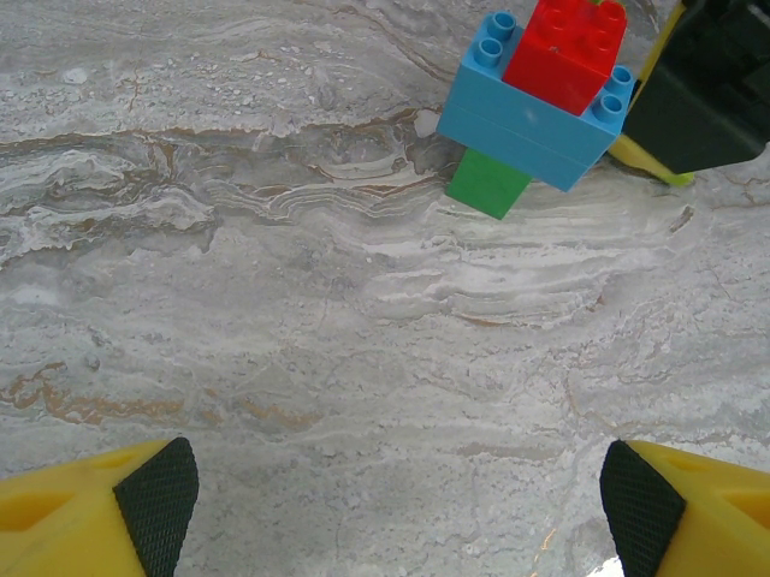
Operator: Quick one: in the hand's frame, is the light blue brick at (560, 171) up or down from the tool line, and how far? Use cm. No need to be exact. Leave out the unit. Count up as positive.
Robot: +3
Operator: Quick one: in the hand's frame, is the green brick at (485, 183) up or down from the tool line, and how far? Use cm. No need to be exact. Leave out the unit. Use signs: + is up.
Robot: +2
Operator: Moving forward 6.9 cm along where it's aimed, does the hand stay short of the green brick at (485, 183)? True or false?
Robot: True
